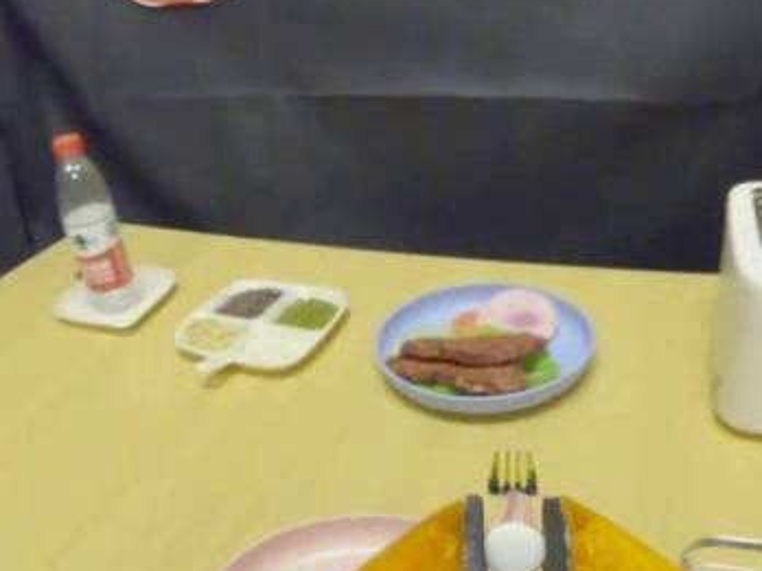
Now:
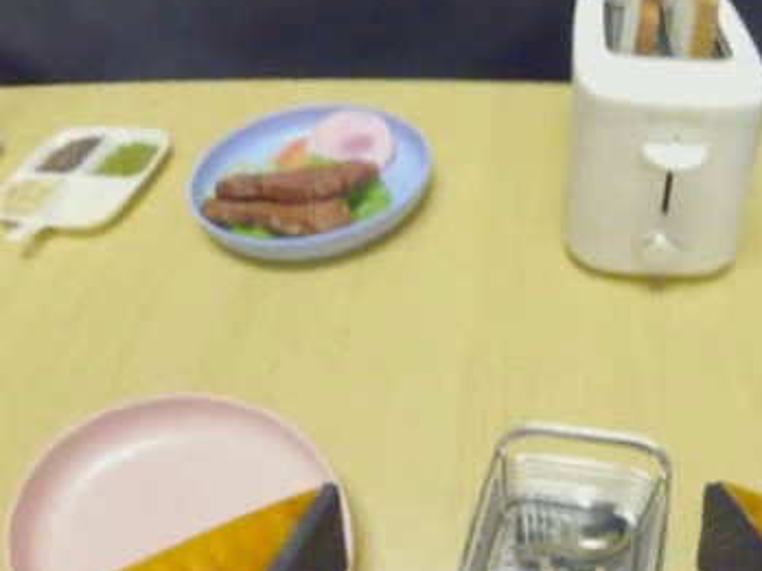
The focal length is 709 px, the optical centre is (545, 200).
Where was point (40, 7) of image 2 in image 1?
[211, 158]
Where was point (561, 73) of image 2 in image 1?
[710, 265]
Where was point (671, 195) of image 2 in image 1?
out of view
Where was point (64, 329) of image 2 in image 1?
[247, 454]
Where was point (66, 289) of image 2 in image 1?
[249, 420]
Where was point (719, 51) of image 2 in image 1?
out of view
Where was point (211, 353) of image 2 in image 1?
[394, 488]
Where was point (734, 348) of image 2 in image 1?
out of view
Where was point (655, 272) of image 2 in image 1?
out of view
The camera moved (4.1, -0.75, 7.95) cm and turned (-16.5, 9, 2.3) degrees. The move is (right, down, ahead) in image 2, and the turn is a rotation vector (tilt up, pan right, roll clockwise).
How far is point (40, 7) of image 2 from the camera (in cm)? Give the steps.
Same point in image 1: (211, 158)
Lens distortion: too large to triangulate
Estimated depth ~ 73.5 cm
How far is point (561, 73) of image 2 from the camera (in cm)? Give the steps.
Same point in image 1: (710, 265)
Lens distortion: too large to triangulate
Estimated depth ~ 85.0 cm
